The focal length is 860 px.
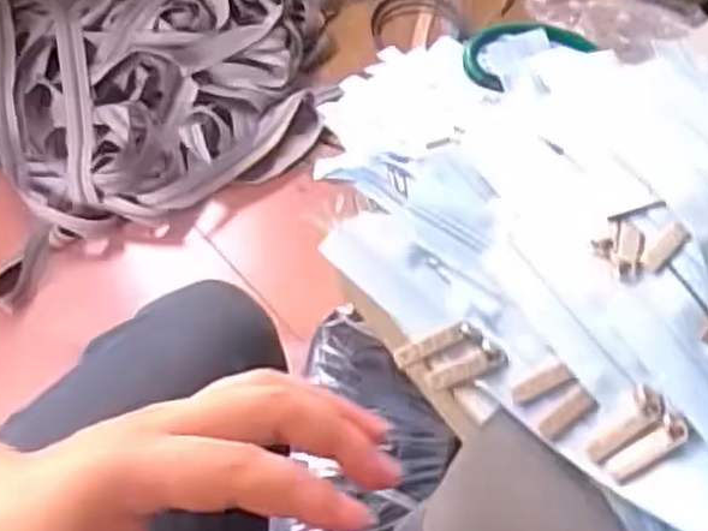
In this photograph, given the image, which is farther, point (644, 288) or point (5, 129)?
point (5, 129)

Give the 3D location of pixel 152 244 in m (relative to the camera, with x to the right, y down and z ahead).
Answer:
(-0.294, -0.032, 1.266)

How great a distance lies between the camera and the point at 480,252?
414mm

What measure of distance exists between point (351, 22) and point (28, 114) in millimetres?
534

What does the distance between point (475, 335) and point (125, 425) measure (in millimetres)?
165

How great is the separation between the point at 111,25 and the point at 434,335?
1.03 meters

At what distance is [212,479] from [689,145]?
0.25m

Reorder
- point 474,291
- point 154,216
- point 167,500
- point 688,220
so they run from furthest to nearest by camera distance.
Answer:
point 154,216 > point 474,291 > point 688,220 > point 167,500

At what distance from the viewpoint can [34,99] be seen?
1.28 metres

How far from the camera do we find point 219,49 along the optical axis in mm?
1306

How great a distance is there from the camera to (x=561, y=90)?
17.77 inches

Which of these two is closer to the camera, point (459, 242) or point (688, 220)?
point (688, 220)

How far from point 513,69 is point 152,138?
87.2 centimetres

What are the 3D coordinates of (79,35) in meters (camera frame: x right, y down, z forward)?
(-0.401, -0.338, 1.257)

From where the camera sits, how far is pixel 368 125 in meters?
1.09

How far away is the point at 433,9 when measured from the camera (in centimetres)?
144.9

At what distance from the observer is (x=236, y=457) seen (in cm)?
29.4

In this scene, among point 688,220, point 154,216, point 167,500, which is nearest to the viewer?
point 167,500

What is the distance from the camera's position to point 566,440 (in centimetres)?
37.8

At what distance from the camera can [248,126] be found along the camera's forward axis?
4.278 ft

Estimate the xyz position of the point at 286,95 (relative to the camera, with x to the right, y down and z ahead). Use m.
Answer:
(-0.104, -0.264, 1.326)

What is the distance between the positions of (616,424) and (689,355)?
0.04 meters

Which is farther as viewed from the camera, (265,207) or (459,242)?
(265,207)
